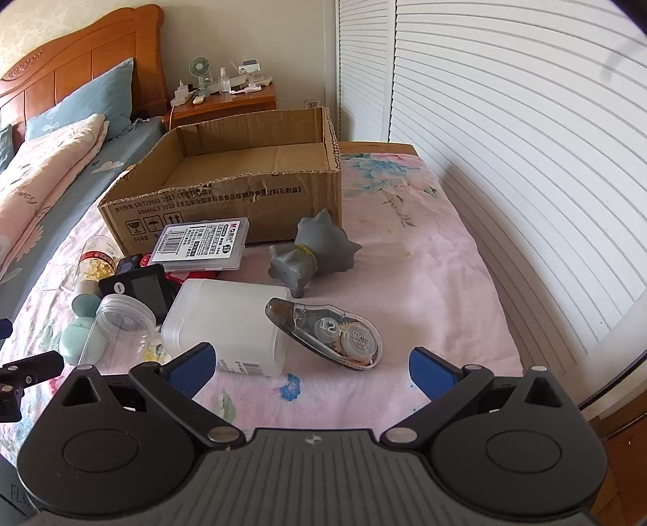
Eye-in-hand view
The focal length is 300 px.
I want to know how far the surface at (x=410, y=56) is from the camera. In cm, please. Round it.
It's 53 centimetres away.
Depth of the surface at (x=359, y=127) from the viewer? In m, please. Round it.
Roughly 1.13 metres from the viewpoint.
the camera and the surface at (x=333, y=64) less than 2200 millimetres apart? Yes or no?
yes
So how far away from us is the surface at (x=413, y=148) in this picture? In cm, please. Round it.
It's roughly 47 centimetres from the lens.
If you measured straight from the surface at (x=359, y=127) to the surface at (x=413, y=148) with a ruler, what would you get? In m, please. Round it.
Straight line: 0.77 metres.
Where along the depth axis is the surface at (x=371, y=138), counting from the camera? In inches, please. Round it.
Around 40 inches.
